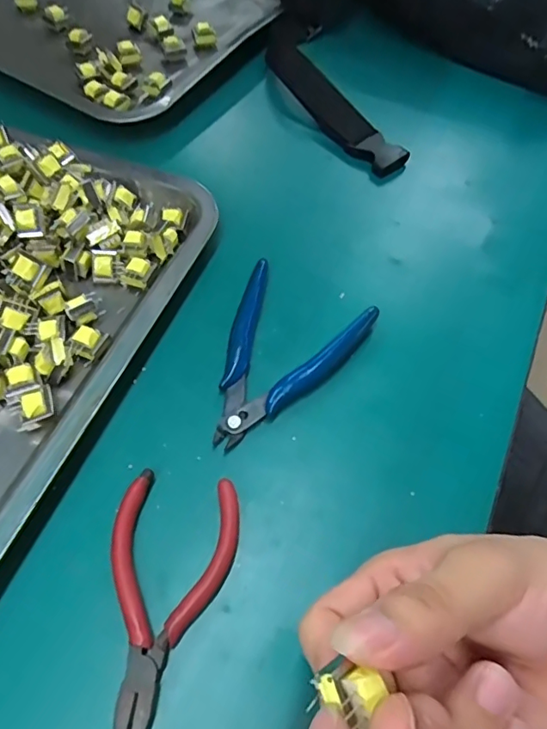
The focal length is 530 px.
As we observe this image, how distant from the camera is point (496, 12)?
43.7 cm

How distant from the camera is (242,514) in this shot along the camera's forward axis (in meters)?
0.26

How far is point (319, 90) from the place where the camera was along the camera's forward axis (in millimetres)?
414

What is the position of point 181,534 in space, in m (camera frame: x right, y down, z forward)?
(-0.045, 0.084, 0.262)

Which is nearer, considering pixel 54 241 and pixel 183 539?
pixel 183 539

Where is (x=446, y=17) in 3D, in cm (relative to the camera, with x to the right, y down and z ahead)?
(15.3, -30.6, 46.6)

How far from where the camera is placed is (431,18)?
1.533ft

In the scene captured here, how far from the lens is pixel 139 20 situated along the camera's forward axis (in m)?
0.48

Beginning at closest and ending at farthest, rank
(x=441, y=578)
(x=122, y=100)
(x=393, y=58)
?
(x=441, y=578), (x=122, y=100), (x=393, y=58)

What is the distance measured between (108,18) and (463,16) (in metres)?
0.33

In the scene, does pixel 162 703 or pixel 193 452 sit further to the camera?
pixel 193 452

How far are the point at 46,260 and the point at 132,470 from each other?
146 mm

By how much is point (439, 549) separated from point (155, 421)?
158 millimetres

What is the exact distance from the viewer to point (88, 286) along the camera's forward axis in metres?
0.34

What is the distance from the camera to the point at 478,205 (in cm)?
37.8

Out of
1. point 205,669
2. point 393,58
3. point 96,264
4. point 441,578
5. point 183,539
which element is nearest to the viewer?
point 441,578

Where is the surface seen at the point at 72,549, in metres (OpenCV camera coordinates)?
(-0.094, 0.087, 0.249)

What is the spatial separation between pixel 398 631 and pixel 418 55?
485 millimetres

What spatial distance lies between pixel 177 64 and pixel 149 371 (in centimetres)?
31.6

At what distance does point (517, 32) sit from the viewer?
0.42 m

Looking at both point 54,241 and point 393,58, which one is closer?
point 54,241

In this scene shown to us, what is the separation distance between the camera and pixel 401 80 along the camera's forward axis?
0.45 metres

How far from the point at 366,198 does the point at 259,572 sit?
10.79 inches
